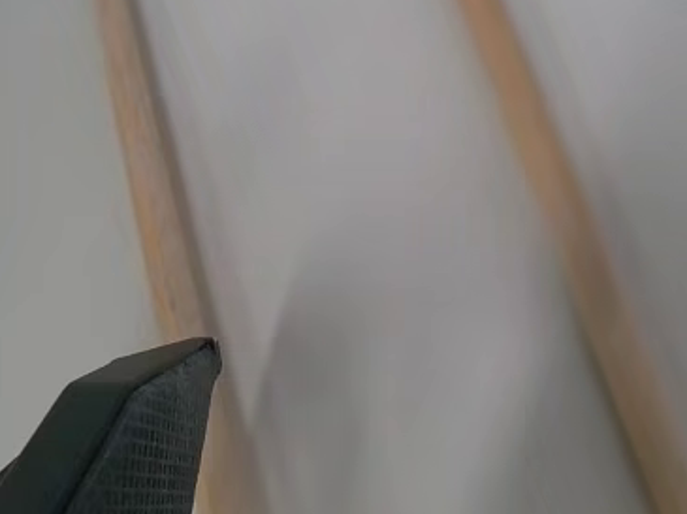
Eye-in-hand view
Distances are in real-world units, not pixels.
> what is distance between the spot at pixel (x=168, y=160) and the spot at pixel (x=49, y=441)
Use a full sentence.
Measured point to point, the spot at pixel (x=168, y=160) and the spot at pixel (x=49, y=441) are 0.077 metres apart.
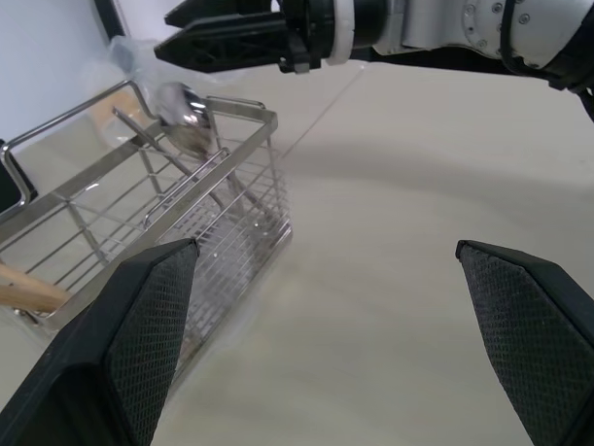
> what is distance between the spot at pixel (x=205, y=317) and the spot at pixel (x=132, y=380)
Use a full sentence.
Measured point to point, the spot at pixel (x=205, y=317) and the spot at pixel (x=132, y=380) are 0.252 metres apart.
